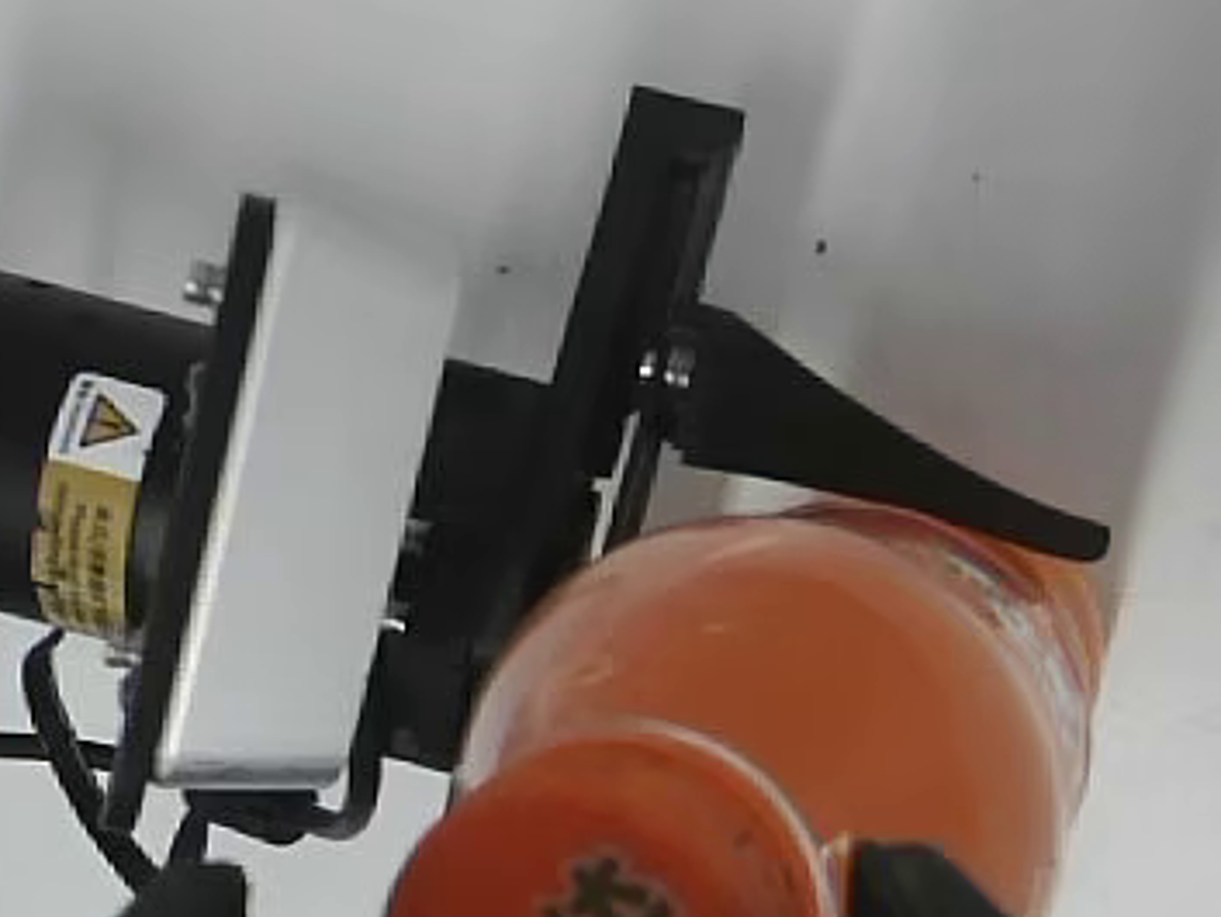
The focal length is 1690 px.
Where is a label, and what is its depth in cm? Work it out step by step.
Pixel: (108, 416)
Opposite edges: (71, 631), (114, 378)
Apparent size = sqrt((114 - 71)**2 + (631 - 378)**2) = 257 px
Real size ~ 5.1 cm
Distance = focal length * real size / apparent size = 1690 * 5.1 / 257 = 33.5 cm
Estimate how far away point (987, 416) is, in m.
0.378
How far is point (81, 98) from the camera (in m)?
0.440
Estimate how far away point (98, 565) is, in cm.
32.0
